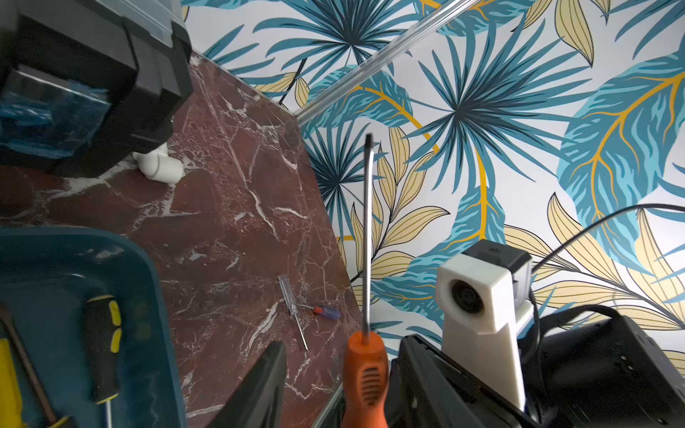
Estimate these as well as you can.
Question for the scene: gripper goes 14 centimeters ahead in its facing direction — is the screwdriver located at (101, 318) still beyond it? (Y/N)
N

Identify whether the screwdriver located at (101, 318) is left or right of the gripper in the image.
Left, I think.

